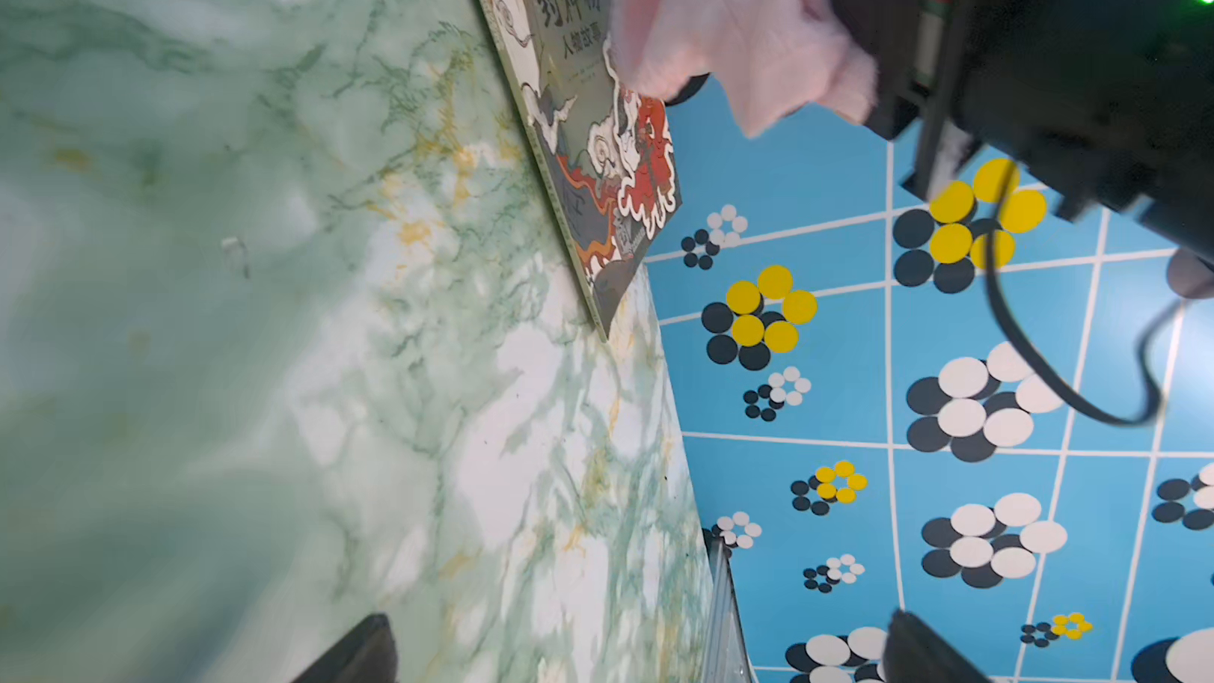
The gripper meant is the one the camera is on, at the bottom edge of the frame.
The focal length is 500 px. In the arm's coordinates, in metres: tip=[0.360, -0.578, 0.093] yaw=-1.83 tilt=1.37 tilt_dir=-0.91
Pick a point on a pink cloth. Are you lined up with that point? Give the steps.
Pink cloth: pixel (735, 28)
Going straight down, the gripper lands at: (359, 634)
Gap right in the image: about 0.016 m
Gap up in the image: about 0.172 m
Image right, in the arm's axes = (cos(yaw), sin(yaw)) = (cos(-1.83), sin(-1.83)) = (-0.256, -0.967)
Image up, in the arm's axes = (-sin(yaw), cos(yaw)) = (0.967, -0.256)
Move = gap right * image right + gap up * image up = 0.016 * (-0.256, -0.967) + 0.172 * (0.967, -0.256) = (0.162, -0.060) m
New position = tip + move = (0.360, -0.578) + (0.162, -0.060) = (0.522, -0.638) m
Length of the move = sqrt(0.162^2 + (-0.060)^2) = 0.173 m
Lined up (within 0.02 m)? 0.173 >= 0.02, so no
